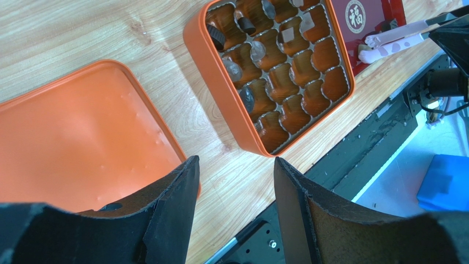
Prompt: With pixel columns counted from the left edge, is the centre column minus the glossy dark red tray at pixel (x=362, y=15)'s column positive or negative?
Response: Negative

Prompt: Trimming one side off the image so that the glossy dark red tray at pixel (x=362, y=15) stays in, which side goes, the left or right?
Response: Left

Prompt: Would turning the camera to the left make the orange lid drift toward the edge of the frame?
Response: No

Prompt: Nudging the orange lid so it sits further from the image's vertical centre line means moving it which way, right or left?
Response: Left

